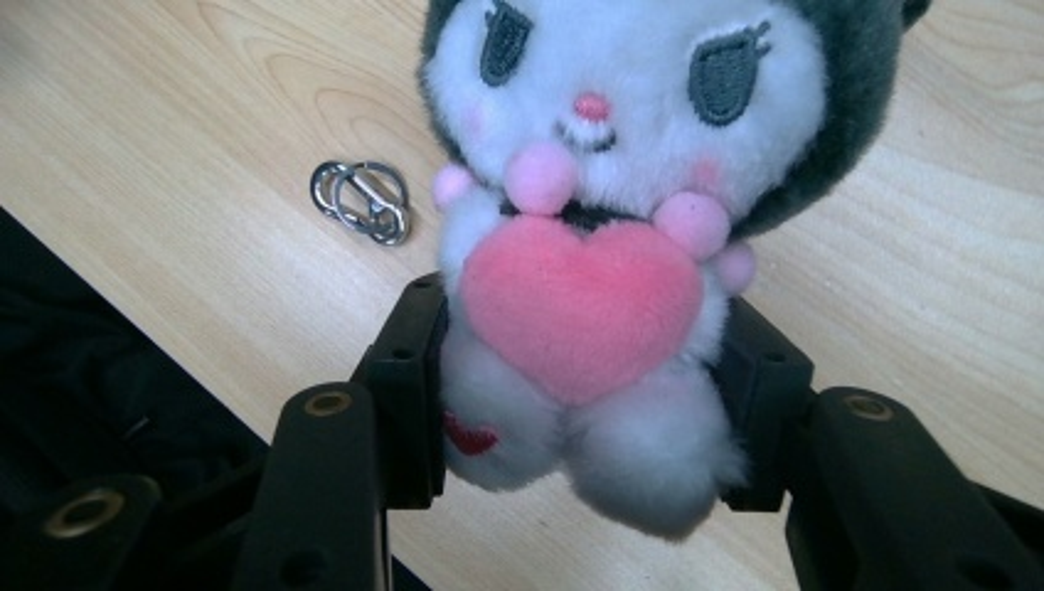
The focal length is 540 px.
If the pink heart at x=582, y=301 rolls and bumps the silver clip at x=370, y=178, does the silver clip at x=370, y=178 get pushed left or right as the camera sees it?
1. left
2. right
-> 1. left
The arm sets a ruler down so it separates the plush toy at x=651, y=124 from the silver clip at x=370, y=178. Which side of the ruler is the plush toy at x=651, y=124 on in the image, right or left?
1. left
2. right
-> 2. right
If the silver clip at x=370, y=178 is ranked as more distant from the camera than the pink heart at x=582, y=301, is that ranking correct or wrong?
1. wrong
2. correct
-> 2. correct
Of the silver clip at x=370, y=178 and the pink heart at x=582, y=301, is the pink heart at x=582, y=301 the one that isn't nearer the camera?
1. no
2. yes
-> 1. no
